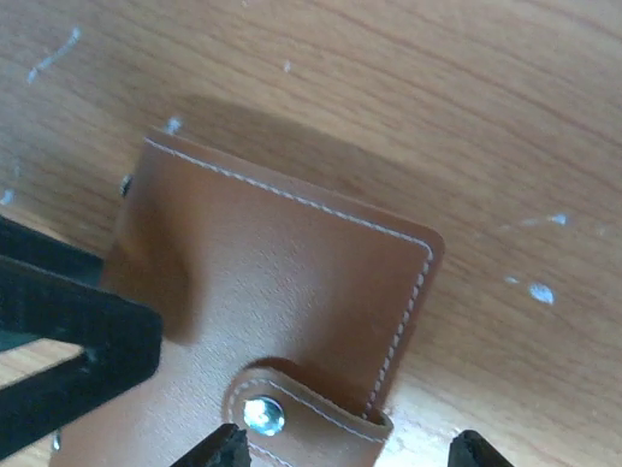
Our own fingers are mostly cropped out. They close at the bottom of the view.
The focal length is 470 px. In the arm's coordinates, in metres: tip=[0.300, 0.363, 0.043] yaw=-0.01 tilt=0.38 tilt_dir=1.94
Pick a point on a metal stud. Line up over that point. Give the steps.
Metal stud: pixel (265, 415)
Going straight down, the gripper lands at: (361, 422)
Gap right in the image ≈ -0.022 m
Gap up in the image ≈ 0.002 m
Image right, in the arm's axes = (cos(yaw), sin(yaw)) = (cos(-0.01), sin(-0.01)) = (1.000, -0.010)
Image up, in the arm's axes = (-sin(yaw), cos(yaw)) = (0.010, 1.000)
Move = gap right * image right + gap up * image up = -0.022 * (1.000, -0.010) + 0.002 * (0.010, 1.000) = (-0.022, 0.002) m
Goal = tip + move = (0.300, 0.363) + (-0.022, 0.002) = (0.278, 0.365) m
Length of the move = sqrt((-0.022)^2 + 0.002^2) = 0.022 m
Lined up before moving (within 0.02 m)? 0.022 >= 0.02, so no
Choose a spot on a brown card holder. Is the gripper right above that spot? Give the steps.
Brown card holder: pixel (286, 285)
Going straight down, the gripper lands at: (361, 422)
Gap right in the image ≈ -0.017 m
Gap up in the image ≈ 0.032 m
Image right, in the arm's axes = (cos(yaw), sin(yaw)) = (cos(-0.01), sin(-0.01)) = (1.000, -0.010)
Image up, in the arm's axes = (-sin(yaw), cos(yaw)) = (0.010, 1.000)
Move = gap right * image right + gap up * image up = -0.017 * (1.000, -0.010) + 0.032 * (0.010, 1.000) = (-0.017, 0.032) m
Goal = tip + move = (0.300, 0.363) + (-0.017, 0.032) = (0.283, 0.395) m
Length of the move = sqrt((-0.017)^2 + 0.032^2) = 0.036 m
Lined up (within 0.02 m)? 0.036 >= 0.02, so no
